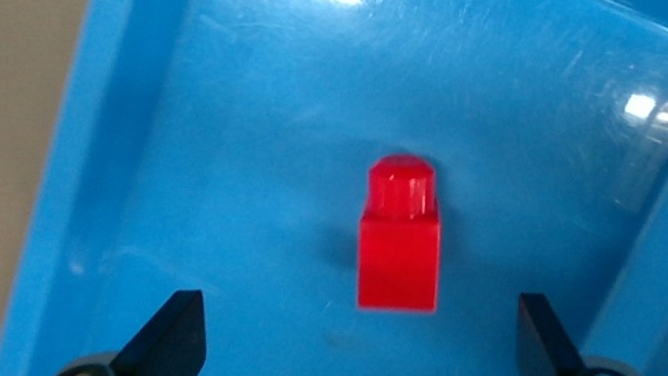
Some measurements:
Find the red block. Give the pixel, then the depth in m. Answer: [399, 233], 0.202m
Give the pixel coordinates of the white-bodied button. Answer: No white-bodied button in this image.
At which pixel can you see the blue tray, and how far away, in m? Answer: [144, 63], 0.214m
